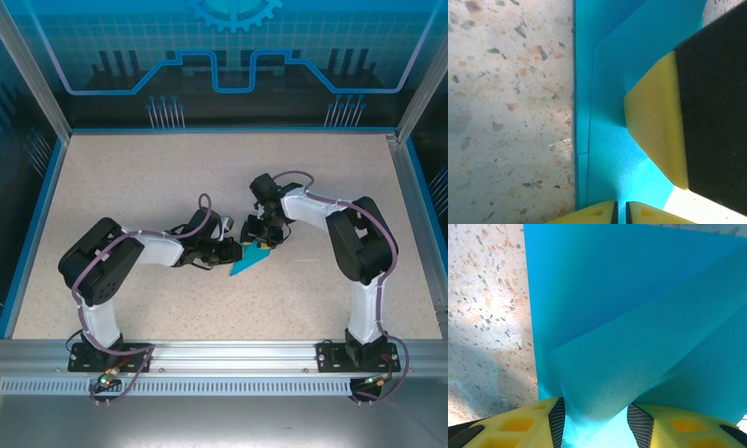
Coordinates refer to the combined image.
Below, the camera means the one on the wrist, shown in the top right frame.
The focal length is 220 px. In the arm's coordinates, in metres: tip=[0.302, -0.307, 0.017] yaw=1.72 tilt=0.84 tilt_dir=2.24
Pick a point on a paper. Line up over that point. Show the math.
Paper: at (607, 85)
Where the gripper would land: (610, 205)
Offset right in the picture ≈ -0.003 m
Offset up in the picture ≈ 0.053 m
Picture right, in the arm's axes = (cos(yaw), sin(yaw)) = (cos(1.72), sin(1.72)) = (-0.149, 0.989)
Picture up, in the arm's axes = (-sin(yaw), cos(yaw)) = (-0.989, -0.149)
Move = offset right × picture right + offset up × picture up = -0.003 × (-0.149, 0.989) + 0.053 × (-0.989, -0.149) = (-0.052, -0.011) m
Goal = tip + move = (0.302, -0.307) + (-0.052, -0.011) = (0.250, -0.318) m
Length of the move = √((-0.052)² + (-0.011)²) = 0.053 m
Already lined up (within 0.02 m)? 0.053 ≥ 0.02, so no
